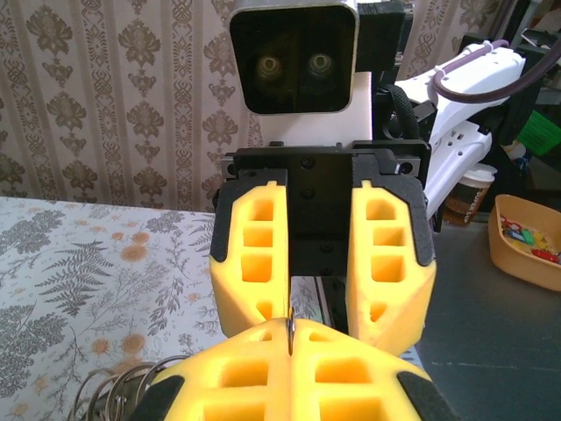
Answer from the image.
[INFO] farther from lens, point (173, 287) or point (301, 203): Point (173, 287)
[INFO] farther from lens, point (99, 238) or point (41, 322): Point (99, 238)
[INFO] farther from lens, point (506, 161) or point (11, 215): Point (506, 161)
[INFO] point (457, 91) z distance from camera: 12 in
